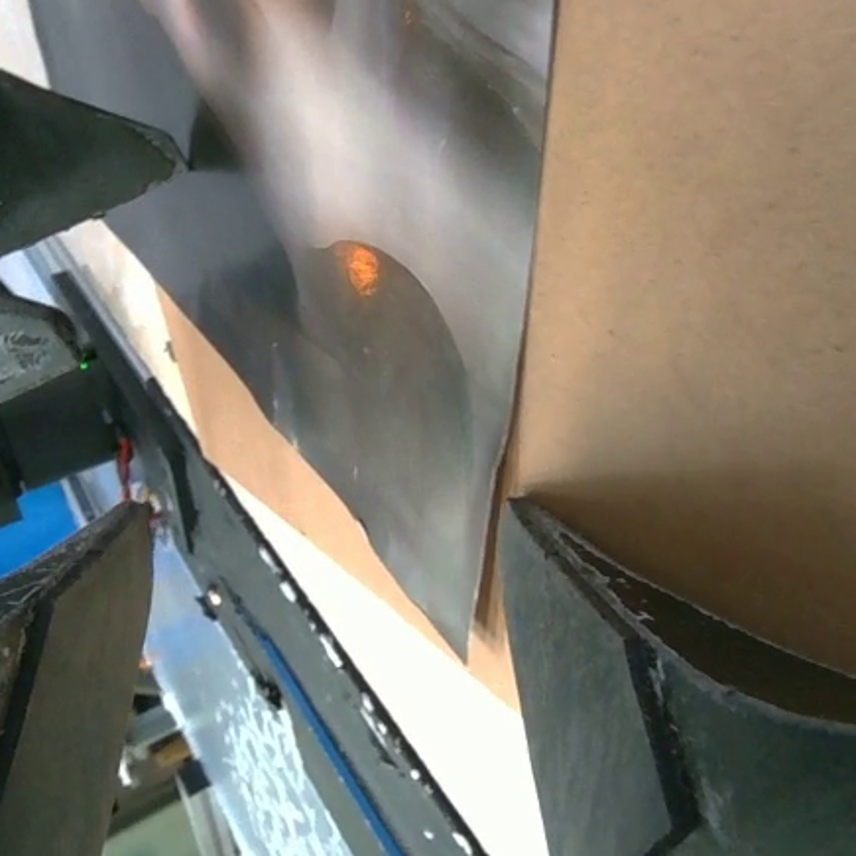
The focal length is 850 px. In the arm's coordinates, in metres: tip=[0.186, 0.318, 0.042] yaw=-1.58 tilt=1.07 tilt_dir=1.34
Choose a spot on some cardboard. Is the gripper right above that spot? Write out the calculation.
Cardboard: pixel (853, 217)
Spot straight below the gripper: (460, 462)
Offset right in the picture ~ 0.053 m
Offset up in the picture ~ 0.074 m
Picture right, in the arm's axes = (cos(yaw), sin(yaw)) = (cos(-1.58), sin(-1.58)) = (-0.009, -1.000)
Picture up, in the arm's axes = (-sin(yaw), cos(yaw)) = (1.000, -0.009)
Move = offset right * picture right + offset up * picture up = 0.053 * (-0.009, -1.000) + 0.074 * (1.000, -0.009) = (0.074, -0.054) m
Target = tip + move = (0.186, 0.318) + (0.074, -0.054) = (0.260, 0.264) m
Distance to move = sqrt(0.074**2 + (-0.054)**2) = 0.092 m
Lined up (within 0.02 m)? 0.092 >= 0.02, so no
